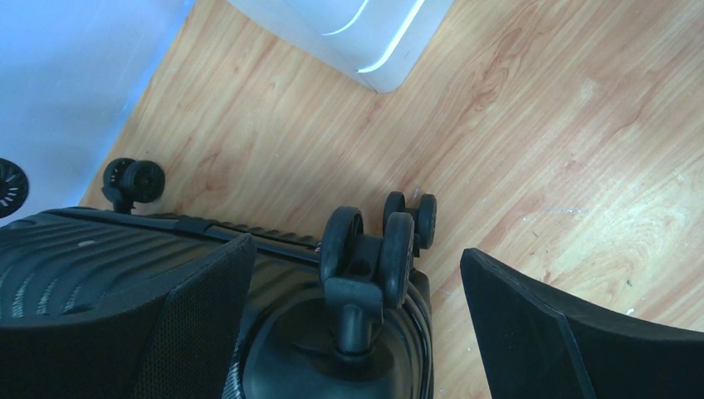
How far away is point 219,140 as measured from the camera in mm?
430

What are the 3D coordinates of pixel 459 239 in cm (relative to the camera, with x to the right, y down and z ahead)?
(10.0, 3.6, 35.6)

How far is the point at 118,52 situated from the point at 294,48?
0.202 meters

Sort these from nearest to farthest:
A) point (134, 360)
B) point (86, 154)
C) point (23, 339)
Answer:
point (23, 339)
point (134, 360)
point (86, 154)

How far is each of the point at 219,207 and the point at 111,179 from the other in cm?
12.5

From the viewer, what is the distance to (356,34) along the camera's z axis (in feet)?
0.773

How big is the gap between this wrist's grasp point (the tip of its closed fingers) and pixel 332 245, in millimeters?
32

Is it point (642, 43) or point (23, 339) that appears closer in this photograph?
point (23, 339)

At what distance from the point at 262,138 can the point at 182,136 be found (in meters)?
0.115

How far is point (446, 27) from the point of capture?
1.141 feet

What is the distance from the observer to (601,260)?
1.053 feet

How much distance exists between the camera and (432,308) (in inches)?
14.49

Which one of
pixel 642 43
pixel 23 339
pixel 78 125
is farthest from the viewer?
pixel 78 125

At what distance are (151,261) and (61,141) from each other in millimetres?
304

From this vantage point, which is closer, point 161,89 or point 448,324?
point 448,324

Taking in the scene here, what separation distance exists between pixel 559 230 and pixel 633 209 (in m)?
0.061

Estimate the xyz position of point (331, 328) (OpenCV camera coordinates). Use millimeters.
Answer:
(-14, 66, 188)

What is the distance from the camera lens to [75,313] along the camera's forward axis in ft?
0.229

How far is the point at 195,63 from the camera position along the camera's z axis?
433 millimetres

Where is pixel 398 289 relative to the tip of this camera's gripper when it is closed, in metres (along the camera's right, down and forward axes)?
(0.020, 0.024, 0.026)

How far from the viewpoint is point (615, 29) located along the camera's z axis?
307mm

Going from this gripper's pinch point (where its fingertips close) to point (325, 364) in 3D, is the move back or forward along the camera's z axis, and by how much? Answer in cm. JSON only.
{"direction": "forward", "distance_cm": 2.1}

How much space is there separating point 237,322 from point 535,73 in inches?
12.97

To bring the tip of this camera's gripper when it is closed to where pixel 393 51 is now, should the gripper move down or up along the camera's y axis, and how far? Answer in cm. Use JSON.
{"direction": "up", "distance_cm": 14.2}

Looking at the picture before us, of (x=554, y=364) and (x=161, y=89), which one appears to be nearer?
(x=554, y=364)

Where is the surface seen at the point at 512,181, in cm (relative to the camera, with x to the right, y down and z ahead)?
(14.6, -2.0, 33.9)

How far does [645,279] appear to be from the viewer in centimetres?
31.2
